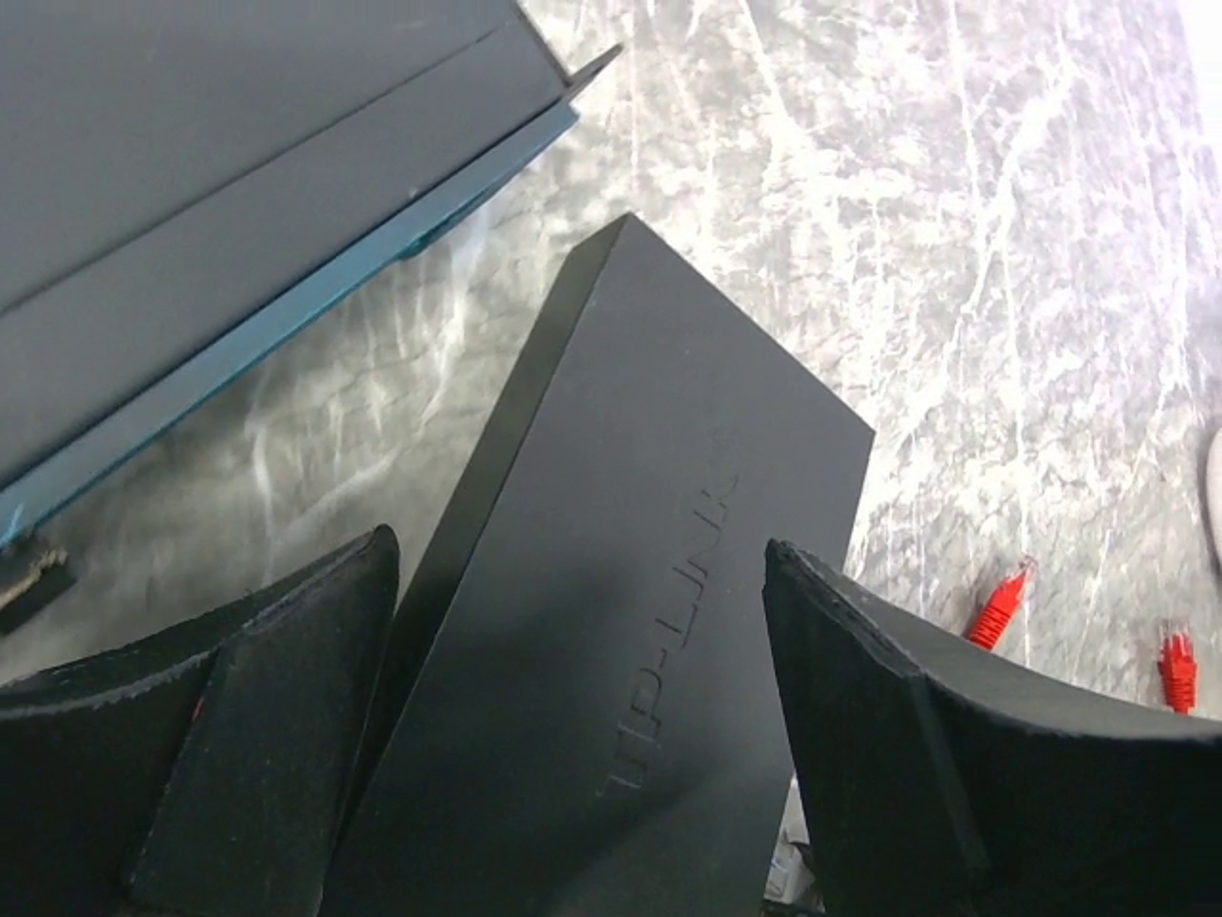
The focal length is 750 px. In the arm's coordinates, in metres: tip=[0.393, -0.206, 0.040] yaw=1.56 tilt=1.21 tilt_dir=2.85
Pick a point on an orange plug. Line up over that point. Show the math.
Orange plug: at (1003, 602)
Where the gripper would land: (573, 553)
Offset right in the image ~ 0.199 m
Offset up in the image ~ -0.003 m
Image right, in the arm's axes = (cos(yaw), sin(yaw)) = (cos(1.56), sin(1.56)) = (0.011, 1.000)
Image up, in the arm's axes = (-sin(yaw), cos(yaw)) = (-1.000, 0.011)
Move = offset right * image right + offset up * image up = 0.199 * (0.011, 1.000) + (-0.003) * (-1.000, 0.011) = (0.005, 0.199) m
New position = tip + move = (0.393, -0.206) + (0.005, 0.199) = (0.398, -0.007) m
Distance to move = sqrt(0.005**2 + 0.199**2) = 0.199 m
Already lined up (within 0.02 m)? 0.199 >= 0.02, so no
